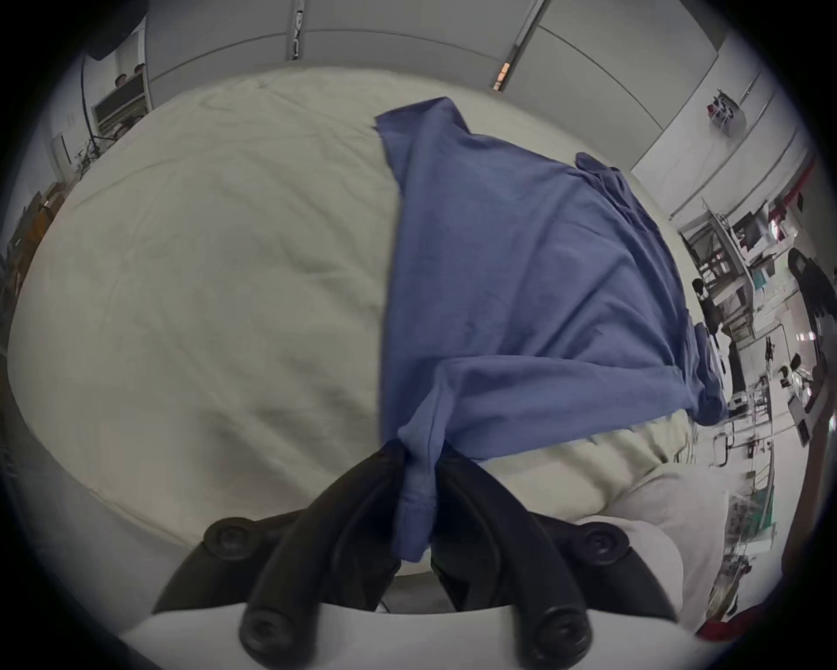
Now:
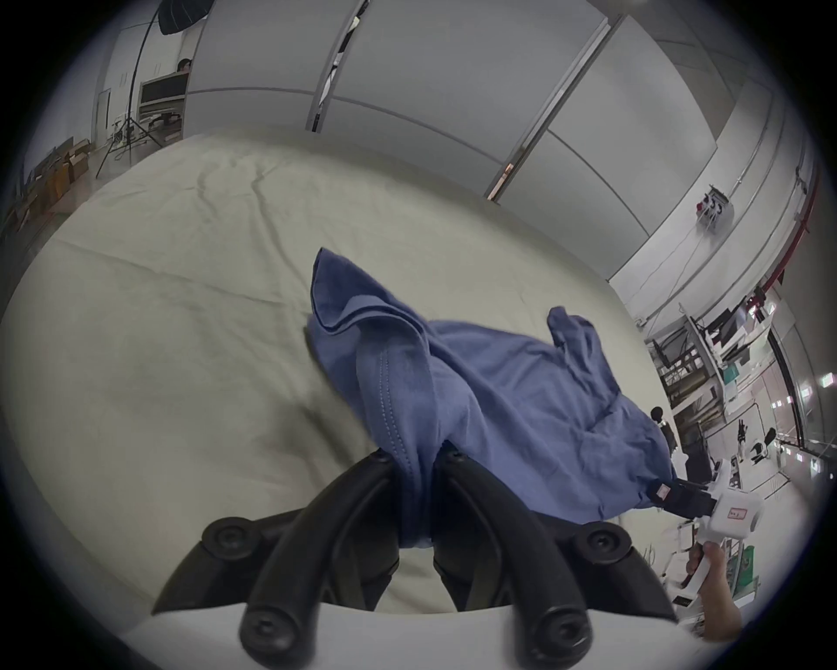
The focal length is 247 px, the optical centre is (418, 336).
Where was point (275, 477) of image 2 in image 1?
[340, 259]
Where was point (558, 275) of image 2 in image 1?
[580, 145]
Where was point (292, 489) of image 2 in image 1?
[363, 268]
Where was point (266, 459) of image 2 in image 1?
[327, 242]
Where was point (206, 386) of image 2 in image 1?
[249, 199]
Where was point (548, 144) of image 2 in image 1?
[542, 39]
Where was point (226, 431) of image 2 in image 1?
[275, 227]
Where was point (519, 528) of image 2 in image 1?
on the gripper
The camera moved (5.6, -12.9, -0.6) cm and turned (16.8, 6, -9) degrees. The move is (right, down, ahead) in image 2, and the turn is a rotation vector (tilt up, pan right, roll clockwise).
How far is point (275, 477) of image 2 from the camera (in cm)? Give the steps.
Match in image 1: (340, 259)
Lens distortion: too large to triangulate
Depth ≈ 15.8 cm
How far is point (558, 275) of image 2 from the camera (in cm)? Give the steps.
Match in image 1: (580, 145)
Lens distortion: too large to triangulate
Depth ≈ 66.7 cm
